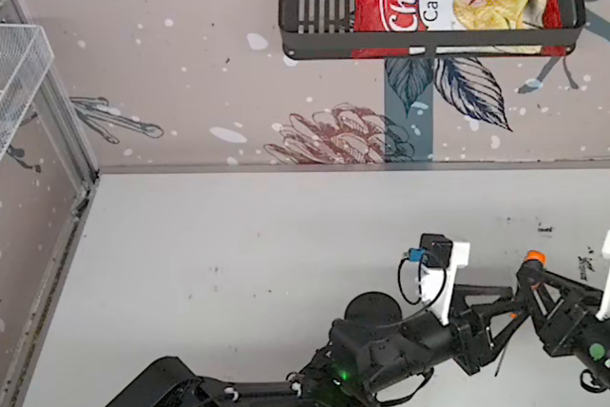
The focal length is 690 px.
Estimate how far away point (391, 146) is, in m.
1.254
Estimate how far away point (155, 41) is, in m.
1.082
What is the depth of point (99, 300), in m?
1.062
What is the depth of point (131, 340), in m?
1.010
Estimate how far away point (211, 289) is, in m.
1.077
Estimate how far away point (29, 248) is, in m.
1.135
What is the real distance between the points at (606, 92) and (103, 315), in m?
0.891
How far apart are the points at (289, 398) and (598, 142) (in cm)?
85.4
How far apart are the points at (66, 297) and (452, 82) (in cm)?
71.1
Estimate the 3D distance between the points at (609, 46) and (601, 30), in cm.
3.5
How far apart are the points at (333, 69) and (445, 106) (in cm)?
20.5
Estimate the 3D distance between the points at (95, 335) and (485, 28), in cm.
71.2
